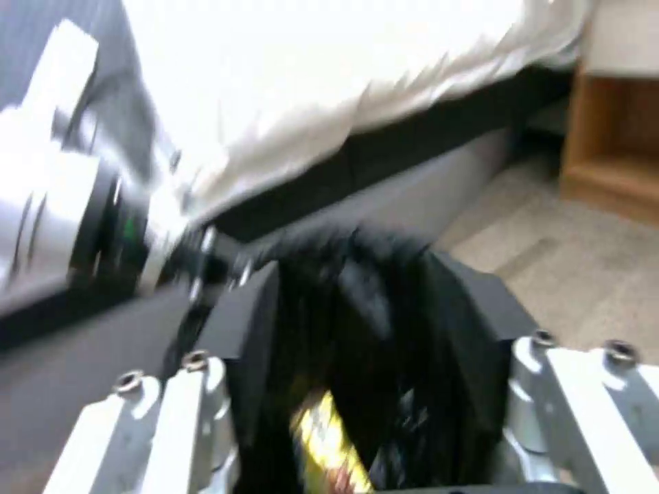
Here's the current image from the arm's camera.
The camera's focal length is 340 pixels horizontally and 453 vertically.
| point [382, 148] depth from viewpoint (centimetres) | 71 |
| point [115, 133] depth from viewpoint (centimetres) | 42 |
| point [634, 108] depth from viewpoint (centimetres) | 102 |
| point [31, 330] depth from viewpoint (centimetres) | 47 |
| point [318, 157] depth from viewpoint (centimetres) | 61 |
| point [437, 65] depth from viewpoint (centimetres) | 66 |
